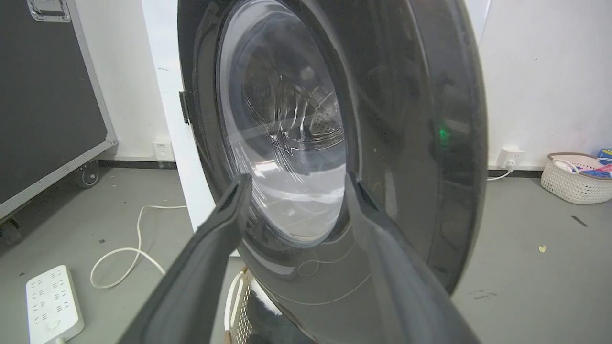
the depth at the surface at x=191, y=158?
(a) 52.3 cm (b) 26.6 cm
a

the depth at the surface at x=170, y=173?
(a) 162.3 cm (b) 81.6 cm (c) 228.9 cm (d) 115.1 cm
d

the depth at the surface at x=528, y=198?
(a) 204.8 cm (b) 99.4 cm
b

the depth at the surface at x=186, y=132?
(a) 147.8 cm (b) 49.2 cm (c) 102.4 cm (d) 71.0 cm
b

the depth at the surface at x=136, y=180?
(a) 108.9 cm (b) 194.5 cm (c) 620.5 cm (d) 347.4 cm
a

the depth at the surface at x=181, y=133?
(a) 94.5 cm (b) 180.8 cm (c) 25.8 cm (d) 49.4 cm
d

